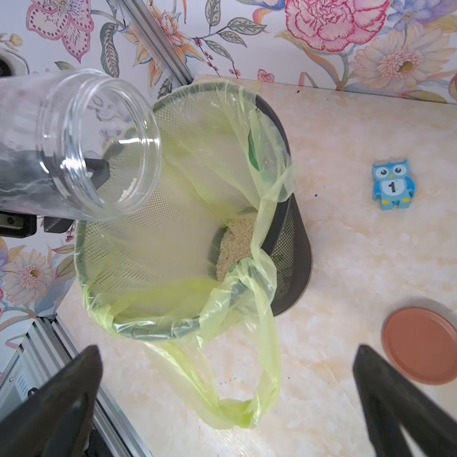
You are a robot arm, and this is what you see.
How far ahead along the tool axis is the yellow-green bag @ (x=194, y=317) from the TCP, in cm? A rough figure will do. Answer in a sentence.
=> Moving straight along its axis, the tool tip reaches the level of the yellow-green bag @ (x=194, y=317) after 7 centimetres.
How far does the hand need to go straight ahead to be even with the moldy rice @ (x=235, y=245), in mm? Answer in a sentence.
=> The axial distance from the jaws to the moldy rice @ (x=235, y=245) is 318 millimetres.
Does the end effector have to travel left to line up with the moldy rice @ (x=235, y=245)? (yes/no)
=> No
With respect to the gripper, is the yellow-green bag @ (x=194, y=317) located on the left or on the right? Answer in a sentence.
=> To grasp the yellow-green bag @ (x=194, y=317), the jaws have to slide left.
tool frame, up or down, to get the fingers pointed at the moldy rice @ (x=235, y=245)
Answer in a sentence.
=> In the gripper's frame, pointing straight at the moldy rice @ (x=235, y=245) requires the gripper to move down.
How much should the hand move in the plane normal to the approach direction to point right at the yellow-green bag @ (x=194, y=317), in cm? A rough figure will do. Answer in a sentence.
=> The alignment correction needed for the yellow-green bag @ (x=194, y=317) in gripper coordinates is 2 centimetres left and 5 centimetres down.
